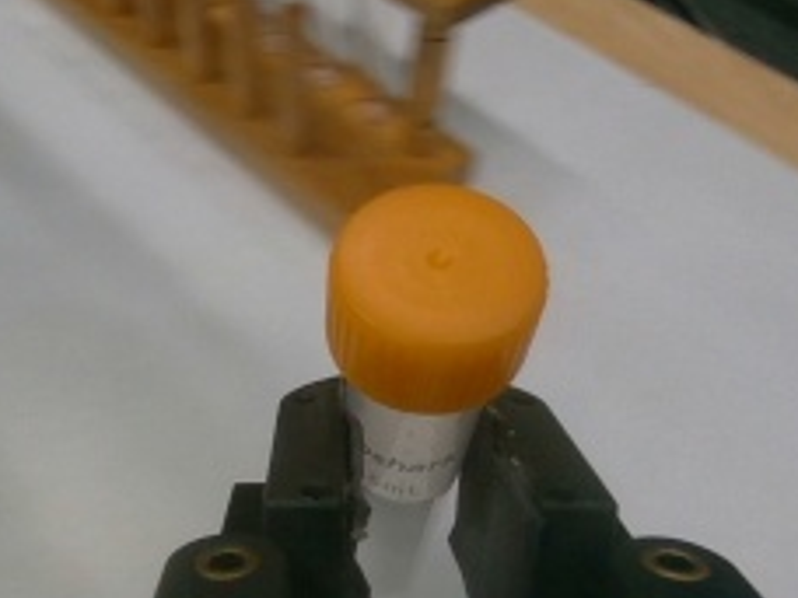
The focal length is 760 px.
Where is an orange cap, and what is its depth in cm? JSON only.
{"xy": [439, 274], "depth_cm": 5.9}
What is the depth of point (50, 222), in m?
0.28
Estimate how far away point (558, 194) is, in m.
0.31
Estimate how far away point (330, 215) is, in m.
0.28
